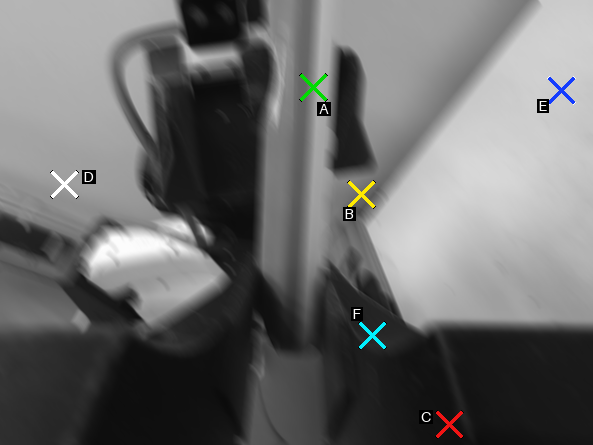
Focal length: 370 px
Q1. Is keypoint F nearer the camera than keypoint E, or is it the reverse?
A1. Keypoint F.

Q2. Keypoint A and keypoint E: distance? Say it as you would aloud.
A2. Four hundred twenty-one millimetres.

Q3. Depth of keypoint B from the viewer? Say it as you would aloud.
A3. Seven hundred twelve millimetres.

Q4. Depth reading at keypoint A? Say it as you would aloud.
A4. One hundred eleven millimetres.

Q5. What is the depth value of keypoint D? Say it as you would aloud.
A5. Six hundred eighty-seven millimetres.

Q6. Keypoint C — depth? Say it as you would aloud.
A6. Thirty-one millimetres.

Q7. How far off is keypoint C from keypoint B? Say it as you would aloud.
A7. Six hundred ninety-four millimetres.

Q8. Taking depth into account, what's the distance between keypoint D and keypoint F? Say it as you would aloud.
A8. Seven hundred sixty-nine millimetres.

